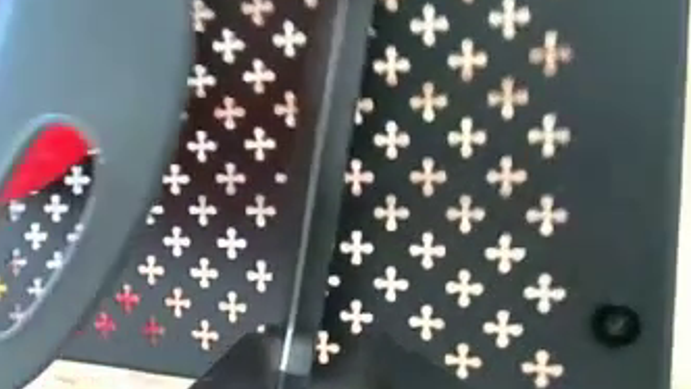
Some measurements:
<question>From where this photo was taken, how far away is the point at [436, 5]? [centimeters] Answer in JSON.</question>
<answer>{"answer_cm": 14.7}</answer>
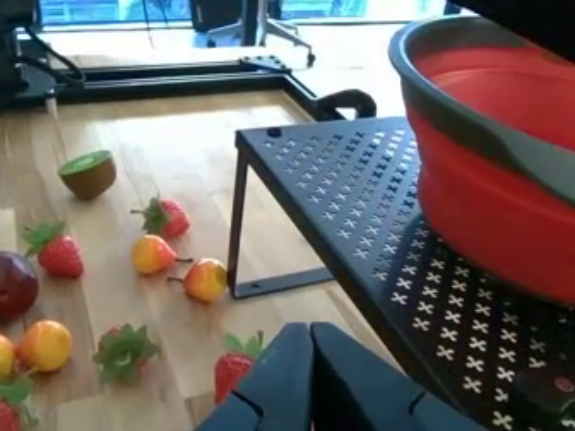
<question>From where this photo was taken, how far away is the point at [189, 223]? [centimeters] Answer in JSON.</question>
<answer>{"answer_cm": 48.8}</answer>
